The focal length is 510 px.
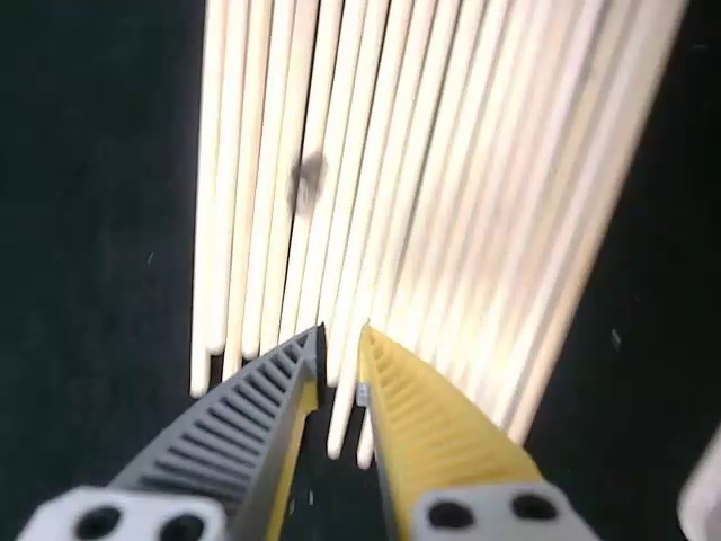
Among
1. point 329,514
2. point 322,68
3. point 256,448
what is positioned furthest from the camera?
point 329,514

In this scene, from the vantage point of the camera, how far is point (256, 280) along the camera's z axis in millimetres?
150

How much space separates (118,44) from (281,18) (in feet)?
0.150

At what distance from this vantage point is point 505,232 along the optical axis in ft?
0.470

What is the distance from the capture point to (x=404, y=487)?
81mm

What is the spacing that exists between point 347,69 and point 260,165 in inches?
1.38

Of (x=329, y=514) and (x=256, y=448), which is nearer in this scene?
(x=256, y=448)

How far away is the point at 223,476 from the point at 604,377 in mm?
121

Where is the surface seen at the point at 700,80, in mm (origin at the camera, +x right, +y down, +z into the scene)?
(90, -47, 131)

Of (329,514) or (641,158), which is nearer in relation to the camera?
(641,158)

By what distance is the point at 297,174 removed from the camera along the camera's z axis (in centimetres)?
14.4

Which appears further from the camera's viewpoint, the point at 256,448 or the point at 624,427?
the point at 624,427

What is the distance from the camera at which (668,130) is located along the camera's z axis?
5.30 inches

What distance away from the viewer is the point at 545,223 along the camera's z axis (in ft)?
0.465

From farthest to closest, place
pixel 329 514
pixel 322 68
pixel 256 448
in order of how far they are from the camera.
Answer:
pixel 329 514
pixel 322 68
pixel 256 448

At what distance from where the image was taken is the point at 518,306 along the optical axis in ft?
0.485

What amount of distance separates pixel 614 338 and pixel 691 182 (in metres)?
0.048

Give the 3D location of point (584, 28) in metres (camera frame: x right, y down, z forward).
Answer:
(0.060, -0.059, 0.130)

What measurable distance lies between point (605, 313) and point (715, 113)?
0.060 meters

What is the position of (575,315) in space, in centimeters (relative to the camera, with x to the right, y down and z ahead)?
(6.6, 1.5, 15.0)

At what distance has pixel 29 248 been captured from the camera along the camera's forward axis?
6.17 inches

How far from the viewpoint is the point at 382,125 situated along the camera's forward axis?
13.9cm

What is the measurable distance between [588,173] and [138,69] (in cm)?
12.6
